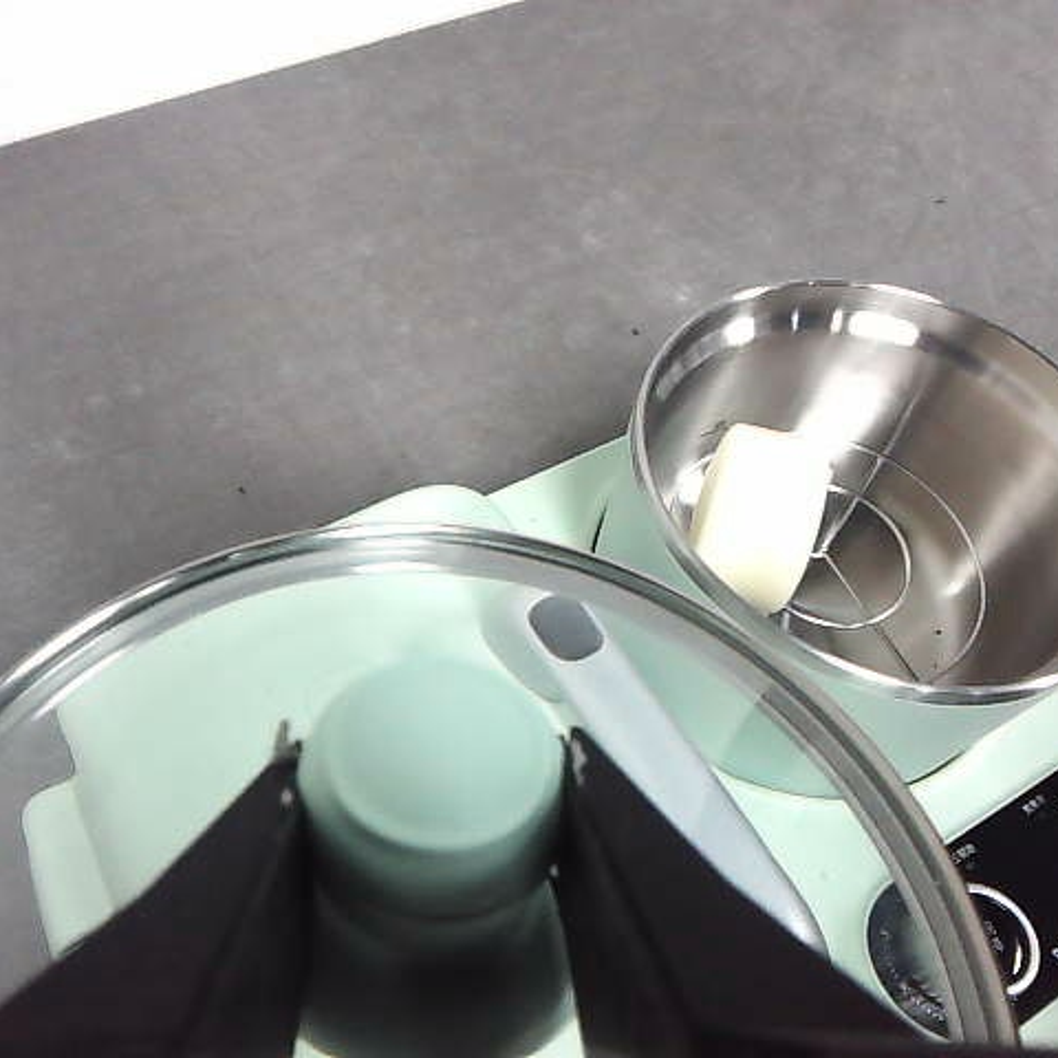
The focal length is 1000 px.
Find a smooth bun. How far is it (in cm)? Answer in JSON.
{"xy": [765, 514], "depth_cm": 32.6}
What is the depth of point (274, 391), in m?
0.495
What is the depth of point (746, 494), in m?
0.328
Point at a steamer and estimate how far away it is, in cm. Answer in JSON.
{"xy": [887, 497], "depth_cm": 37.3}
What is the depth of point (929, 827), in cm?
15.1
